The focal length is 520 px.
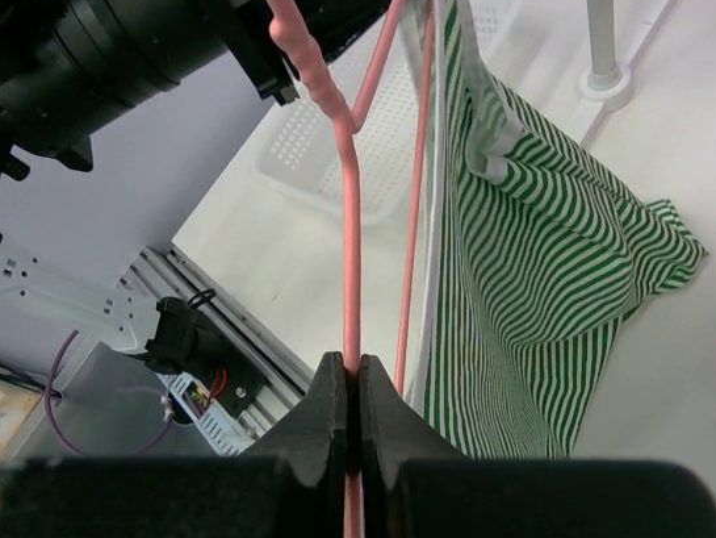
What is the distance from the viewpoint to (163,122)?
844 millimetres

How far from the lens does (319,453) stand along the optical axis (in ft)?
0.248

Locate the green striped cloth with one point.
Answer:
(540, 261)

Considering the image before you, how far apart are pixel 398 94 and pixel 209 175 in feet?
1.257

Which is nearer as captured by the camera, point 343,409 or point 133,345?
point 343,409

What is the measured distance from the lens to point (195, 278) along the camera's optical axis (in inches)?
32.91

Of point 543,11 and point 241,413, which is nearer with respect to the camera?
point 241,413

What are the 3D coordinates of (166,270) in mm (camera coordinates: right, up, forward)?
(-323, -3, 868)

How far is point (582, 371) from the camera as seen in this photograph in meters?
0.484

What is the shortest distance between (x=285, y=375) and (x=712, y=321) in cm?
47.8

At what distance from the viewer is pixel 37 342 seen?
2.822ft

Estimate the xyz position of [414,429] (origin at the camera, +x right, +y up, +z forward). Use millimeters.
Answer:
(10, -27, 86)

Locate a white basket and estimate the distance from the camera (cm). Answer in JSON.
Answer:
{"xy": [385, 162], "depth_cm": 73.5}

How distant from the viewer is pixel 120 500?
0.031 metres

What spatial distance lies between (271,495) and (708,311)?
1.808ft

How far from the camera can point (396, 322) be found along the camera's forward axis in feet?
2.046

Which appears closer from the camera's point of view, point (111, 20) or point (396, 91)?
point (111, 20)

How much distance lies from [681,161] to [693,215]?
0.066 meters

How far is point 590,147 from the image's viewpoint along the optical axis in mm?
598
